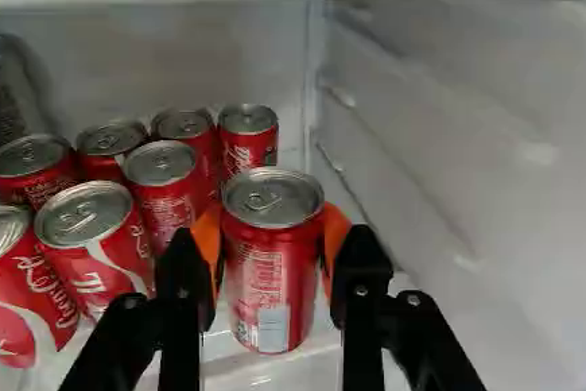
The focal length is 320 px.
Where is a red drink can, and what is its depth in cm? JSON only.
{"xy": [274, 204], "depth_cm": 18.0}
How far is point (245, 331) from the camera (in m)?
0.196
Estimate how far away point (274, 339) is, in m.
0.198
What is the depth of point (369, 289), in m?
0.131
